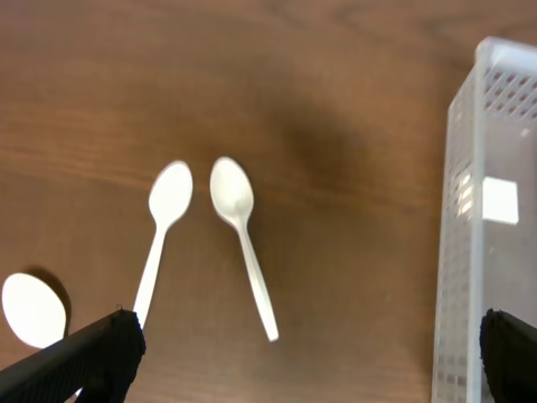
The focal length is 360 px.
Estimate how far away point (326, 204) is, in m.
0.360
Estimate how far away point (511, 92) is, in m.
0.368
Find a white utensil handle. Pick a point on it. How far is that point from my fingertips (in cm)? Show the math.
Where the fingertips would meet: at (303, 331), depth ≈ 9.5 cm
White utensil handle: at (263, 302), depth ≈ 32.1 cm
Ahead = object depth - fingertip depth = 32.1 - 9.5 = 22.6 cm
Right of the fingertips ≈ -3.8 cm
Down from the fingertips ≈ 5.5 cm
Straight-line distance = sqrt(ahead^2 + right^2 + down^2) = sqrt(22.6^2 + (-3.8)^2 + 5.5^2) = 23.6 cm
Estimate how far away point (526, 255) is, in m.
0.359
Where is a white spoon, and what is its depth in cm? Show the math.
Pixel: (231, 189)
Opposite edges: (220, 158), (278, 333)
Apparent span = sqrt((278 - 220)^2 + (333 - 158)^2) = 184 px
Actual span ≈ 17.4 cm
Distance from the camera = focal length * actual span / apparent span = 360 * 17.4 / 184 = 34.0 cm
